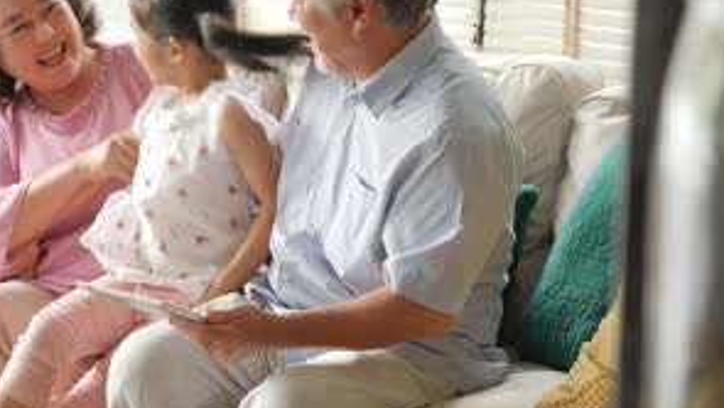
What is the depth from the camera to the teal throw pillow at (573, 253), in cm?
268.8
